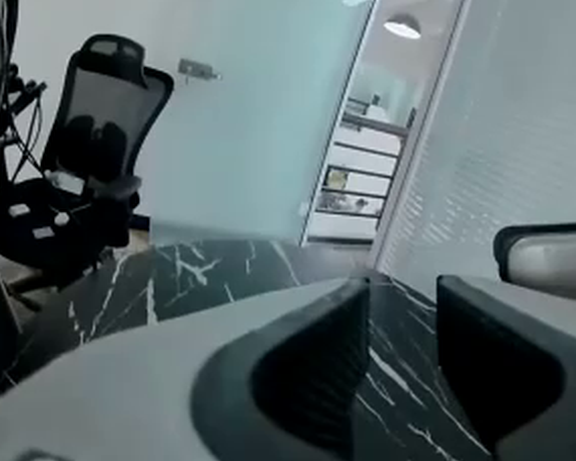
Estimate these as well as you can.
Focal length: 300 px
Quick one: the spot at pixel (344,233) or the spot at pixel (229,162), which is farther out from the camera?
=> spot at pixel (344,233)
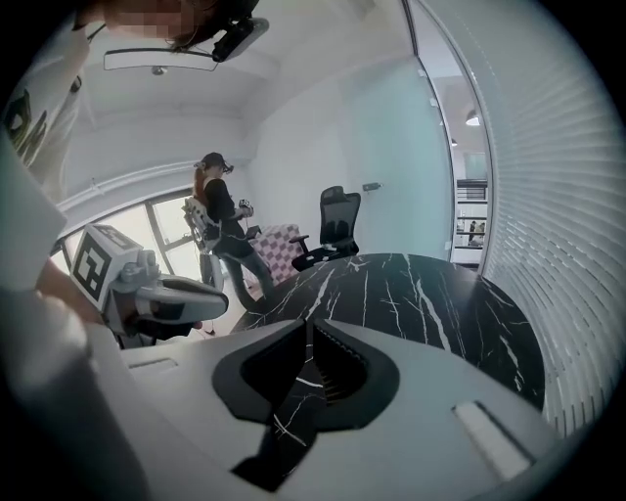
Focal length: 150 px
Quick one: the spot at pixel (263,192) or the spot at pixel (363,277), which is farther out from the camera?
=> spot at pixel (263,192)
